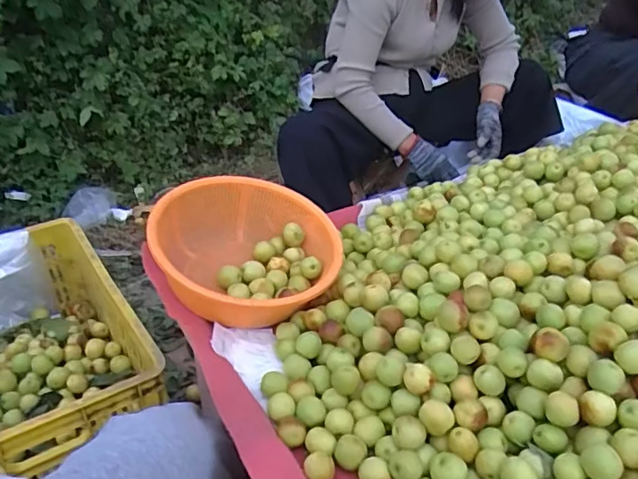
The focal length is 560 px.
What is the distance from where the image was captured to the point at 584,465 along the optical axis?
1.692 ft

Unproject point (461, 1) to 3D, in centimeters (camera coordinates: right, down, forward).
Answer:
(35.6, -59.3, 139.6)

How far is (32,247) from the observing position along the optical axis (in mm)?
1135

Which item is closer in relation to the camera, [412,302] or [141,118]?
[412,302]

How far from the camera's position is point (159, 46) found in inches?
75.22

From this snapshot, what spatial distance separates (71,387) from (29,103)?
4.404 ft

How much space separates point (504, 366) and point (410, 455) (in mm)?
140

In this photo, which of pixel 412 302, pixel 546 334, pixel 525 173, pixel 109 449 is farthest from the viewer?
pixel 525 173

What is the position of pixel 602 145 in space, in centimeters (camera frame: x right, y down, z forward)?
(54.5, -18.1, 107.4)

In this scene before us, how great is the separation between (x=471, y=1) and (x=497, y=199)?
0.702 m

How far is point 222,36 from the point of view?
2.045 m

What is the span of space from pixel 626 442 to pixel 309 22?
7.086ft

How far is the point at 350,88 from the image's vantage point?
53.85 inches

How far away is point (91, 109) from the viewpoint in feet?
6.358

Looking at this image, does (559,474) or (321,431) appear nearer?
(559,474)

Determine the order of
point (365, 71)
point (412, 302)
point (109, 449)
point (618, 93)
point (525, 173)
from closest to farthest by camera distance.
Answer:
1. point (109, 449)
2. point (412, 302)
3. point (525, 173)
4. point (365, 71)
5. point (618, 93)

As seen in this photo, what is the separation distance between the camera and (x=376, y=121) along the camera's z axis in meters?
1.346

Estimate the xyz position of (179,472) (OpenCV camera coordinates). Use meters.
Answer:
(-0.130, 0.217, 0.522)

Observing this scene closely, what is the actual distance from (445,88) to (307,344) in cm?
104.5

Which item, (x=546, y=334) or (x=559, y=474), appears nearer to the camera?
(x=559, y=474)

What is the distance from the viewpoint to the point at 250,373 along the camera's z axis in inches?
26.86

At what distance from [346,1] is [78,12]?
93.6 cm

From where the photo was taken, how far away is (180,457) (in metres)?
0.523
